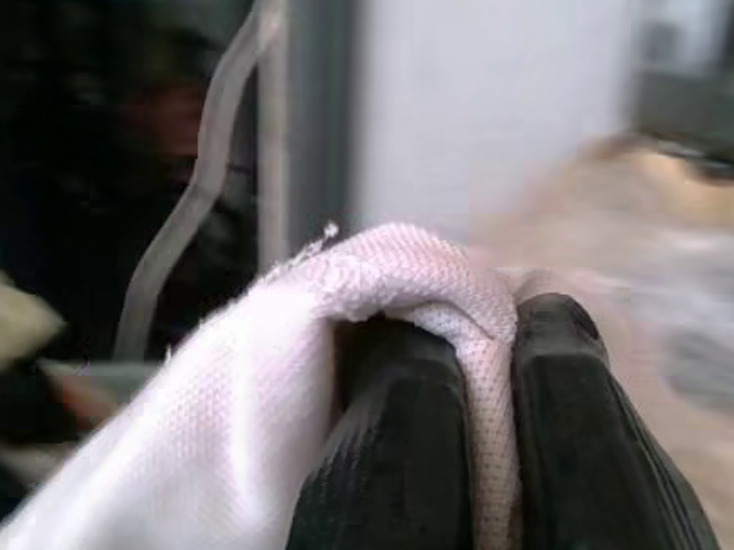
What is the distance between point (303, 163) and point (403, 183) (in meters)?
0.126

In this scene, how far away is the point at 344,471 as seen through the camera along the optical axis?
62 millimetres

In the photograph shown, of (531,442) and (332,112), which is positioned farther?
(332,112)

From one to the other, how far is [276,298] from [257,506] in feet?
0.074

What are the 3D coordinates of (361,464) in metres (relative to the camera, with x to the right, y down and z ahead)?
(-0.001, 0.017, 0.062)

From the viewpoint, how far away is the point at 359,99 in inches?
32.72

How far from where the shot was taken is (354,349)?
7.6 cm

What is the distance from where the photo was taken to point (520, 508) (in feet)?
0.214

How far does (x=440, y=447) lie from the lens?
63mm

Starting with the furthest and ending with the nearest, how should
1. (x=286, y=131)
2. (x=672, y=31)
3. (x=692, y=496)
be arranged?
(x=286, y=131), (x=672, y=31), (x=692, y=496)

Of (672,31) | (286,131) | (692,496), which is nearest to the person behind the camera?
(692,496)

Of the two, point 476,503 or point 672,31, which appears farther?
point 672,31

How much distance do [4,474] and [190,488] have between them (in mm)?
332

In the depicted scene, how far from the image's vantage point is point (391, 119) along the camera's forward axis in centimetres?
85.4

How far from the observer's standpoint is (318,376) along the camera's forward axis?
75 millimetres

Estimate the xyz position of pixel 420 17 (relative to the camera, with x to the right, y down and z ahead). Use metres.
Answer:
(0.063, -0.302, 0.810)

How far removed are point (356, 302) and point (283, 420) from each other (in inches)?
0.59

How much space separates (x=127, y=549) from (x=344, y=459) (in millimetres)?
33

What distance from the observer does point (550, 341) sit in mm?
76

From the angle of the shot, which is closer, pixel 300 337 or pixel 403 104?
pixel 300 337

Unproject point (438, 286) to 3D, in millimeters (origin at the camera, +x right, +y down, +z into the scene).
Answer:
(8, 1, 75)

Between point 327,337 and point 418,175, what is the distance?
0.792 m

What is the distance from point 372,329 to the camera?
7.7cm
